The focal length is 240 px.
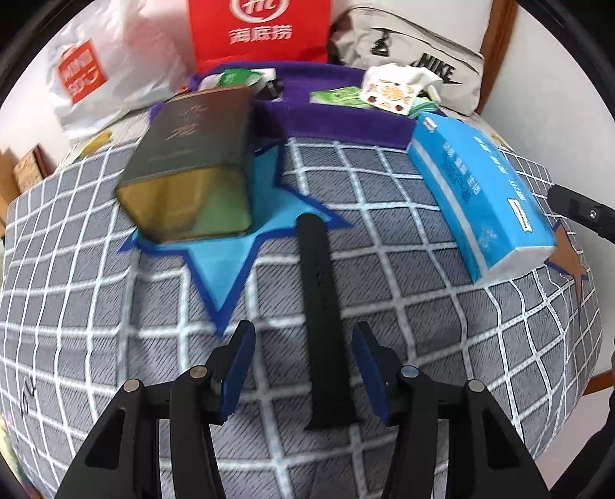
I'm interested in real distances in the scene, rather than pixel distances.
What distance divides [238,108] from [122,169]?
0.144 metres

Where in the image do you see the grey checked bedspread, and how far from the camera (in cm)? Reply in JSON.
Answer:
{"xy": [423, 307], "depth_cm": 13.3}

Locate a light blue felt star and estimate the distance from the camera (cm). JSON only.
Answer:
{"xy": [227, 276], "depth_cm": 13.7}

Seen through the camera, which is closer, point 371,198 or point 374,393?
point 374,393

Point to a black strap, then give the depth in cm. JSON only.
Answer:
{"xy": [321, 314], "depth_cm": 12.6}

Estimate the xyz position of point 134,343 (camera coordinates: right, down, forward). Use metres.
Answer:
(-0.100, 0.045, 0.108)

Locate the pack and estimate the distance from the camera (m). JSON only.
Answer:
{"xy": [480, 191], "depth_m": 0.123}

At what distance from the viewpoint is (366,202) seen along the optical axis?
17.1 centimetres

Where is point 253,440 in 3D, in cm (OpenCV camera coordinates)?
(-2.5, 8.8, 9.4)

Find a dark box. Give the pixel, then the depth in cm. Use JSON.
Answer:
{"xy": [191, 164], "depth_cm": 9.7}

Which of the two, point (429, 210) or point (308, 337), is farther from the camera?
point (429, 210)

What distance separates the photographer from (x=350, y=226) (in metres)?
0.160

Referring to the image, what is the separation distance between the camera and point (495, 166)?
130mm

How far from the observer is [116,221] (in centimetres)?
14.9

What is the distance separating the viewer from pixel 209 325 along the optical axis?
0.396 ft

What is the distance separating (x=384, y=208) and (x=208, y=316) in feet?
0.473

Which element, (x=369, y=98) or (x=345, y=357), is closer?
(x=345, y=357)

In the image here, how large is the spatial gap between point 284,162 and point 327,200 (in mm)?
54

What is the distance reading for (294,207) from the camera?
16.4 centimetres

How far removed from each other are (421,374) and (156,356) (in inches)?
5.18

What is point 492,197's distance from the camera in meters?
0.116

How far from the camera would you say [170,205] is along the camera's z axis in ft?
0.379
